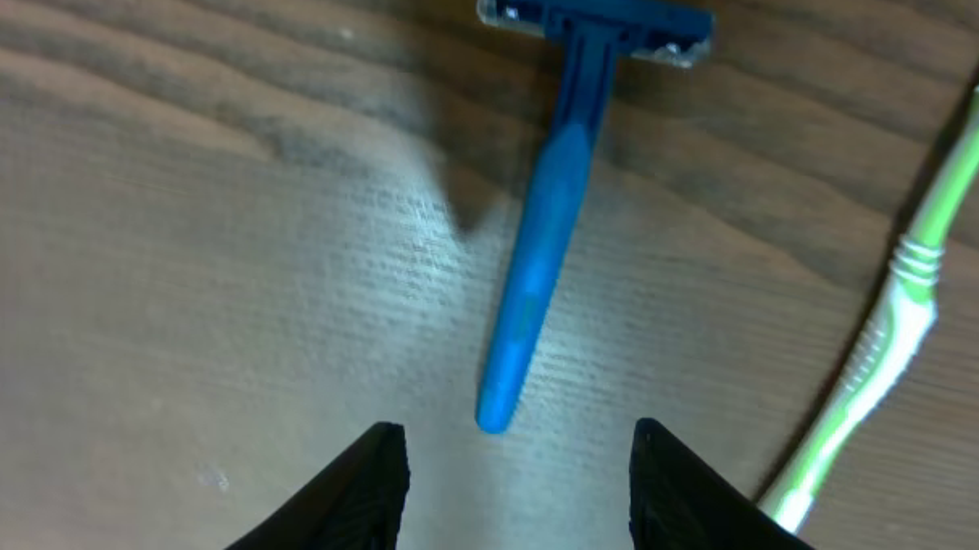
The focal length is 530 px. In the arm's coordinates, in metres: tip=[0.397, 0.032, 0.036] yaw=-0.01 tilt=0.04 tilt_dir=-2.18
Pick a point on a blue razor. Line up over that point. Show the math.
Blue razor: at (608, 25)
Where the gripper would land: (503, 339)
Gap right in the picture: about 0.018 m
Gap up in the picture: about 0.068 m
Picture right, in the arm's axes = (cos(yaw), sin(yaw)) = (cos(-0.01), sin(-0.01)) = (1.000, -0.010)
Picture up, in the arm's axes = (-sin(yaw), cos(yaw)) = (0.010, 1.000)
Move = gap right * picture right + gap up * picture up = 0.018 * (1.000, -0.010) + 0.068 * (0.010, 1.000) = (0.019, 0.068) m
Goal = tip + move = (0.397, 0.032) + (0.019, 0.068) = (0.416, 0.100) m
Length of the move = sqrt(0.019^2 + 0.068^2) = 0.071 m
Lined up before moving (within 0.02 m)? 0.071 >= 0.02, so no
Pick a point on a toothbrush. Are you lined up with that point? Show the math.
Toothbrush: at (904, 316)
Where the gripper would land: (503, 339)
Gap right in the picture: about 0.094 m
Gap up in the picture: about 0.006 m
Picture right, in the arm's axes = (cos(yaw), sin(yaw)) = (cos(-0.01), sin(-0.01)) = (1.000, -0.010)
Picture up, in the arm's axes = (-sin(yaw), cos(yaw)) = (0.010, 1.000)
Move = gap right * picture right + gap up * picture up = 0.094 * (1.000, -0.010) + 0.006 * (0.010, 1.000) = (0.094, 0.005) m
Goal = tip + move = (0.397, 0.032) + (0.094, 0.005) = (0.491, 0.037) m
Length of the move = sqrt(0.094^2 + 0.005^2) = 0.094 m
Lined up (within 0.02 m)? 0.094 >= 0.02, so no
